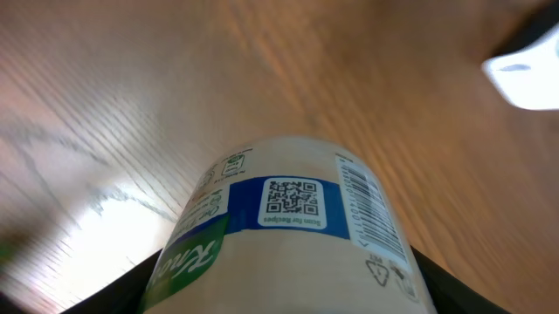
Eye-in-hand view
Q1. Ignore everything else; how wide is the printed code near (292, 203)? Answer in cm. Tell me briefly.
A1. The printed code near (292, 203) is approximately 1.5 cm in width.

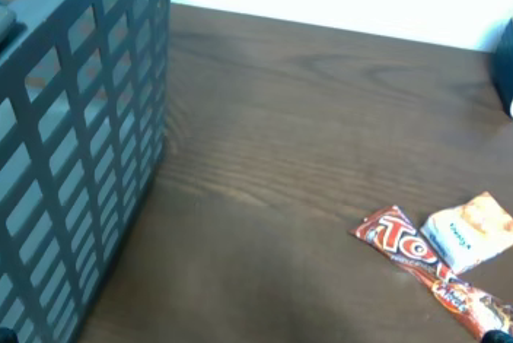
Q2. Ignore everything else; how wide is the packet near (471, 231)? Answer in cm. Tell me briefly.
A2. The packet near (471, 231) is approximately 4.9 cm in width.

